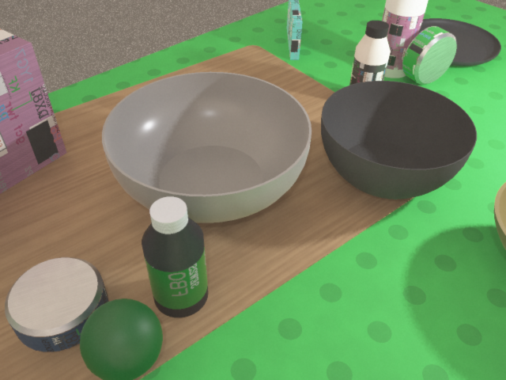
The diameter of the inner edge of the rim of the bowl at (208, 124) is 8.8in.
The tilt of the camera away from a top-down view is 47°.
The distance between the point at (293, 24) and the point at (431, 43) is 8.5in.
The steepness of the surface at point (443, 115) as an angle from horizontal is 79°.
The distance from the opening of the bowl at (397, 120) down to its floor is 2.9in.
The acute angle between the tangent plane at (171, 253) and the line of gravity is 30°.
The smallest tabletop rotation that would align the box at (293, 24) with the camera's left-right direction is 90°.
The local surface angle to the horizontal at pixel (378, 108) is 68°.
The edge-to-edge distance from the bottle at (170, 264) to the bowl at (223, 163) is 0.9in.
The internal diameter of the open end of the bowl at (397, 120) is 6.8in.
